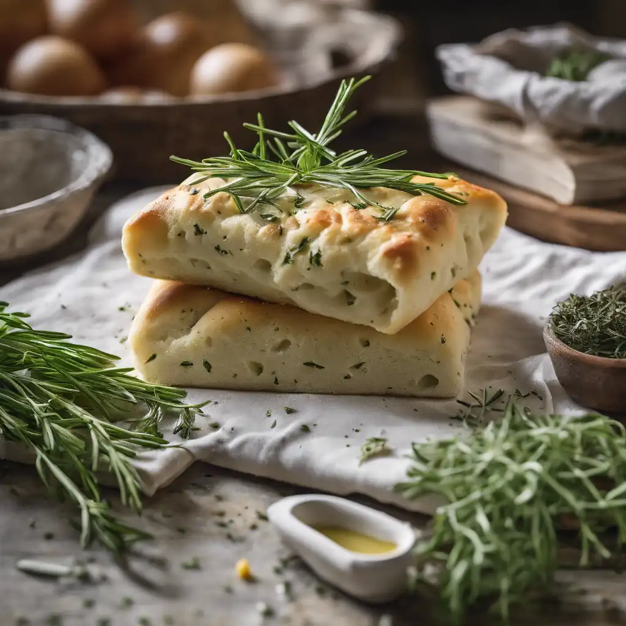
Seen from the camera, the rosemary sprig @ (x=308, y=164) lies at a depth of 44.0 centimeters.
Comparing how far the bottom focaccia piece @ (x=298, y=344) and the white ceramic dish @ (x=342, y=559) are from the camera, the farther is the bottom focaccia piece.
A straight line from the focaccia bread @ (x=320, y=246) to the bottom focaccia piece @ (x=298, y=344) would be 3.5 centimeters long.
